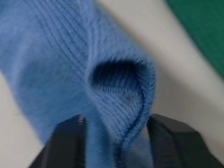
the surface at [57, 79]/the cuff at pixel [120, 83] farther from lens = surface at [57, 79]
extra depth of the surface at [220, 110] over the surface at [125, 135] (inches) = 1.2
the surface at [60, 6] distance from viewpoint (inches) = 6.1
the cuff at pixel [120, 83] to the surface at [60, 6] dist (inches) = 2.5
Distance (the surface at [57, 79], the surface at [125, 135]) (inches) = 2.5
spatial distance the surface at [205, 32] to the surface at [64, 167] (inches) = 3.8
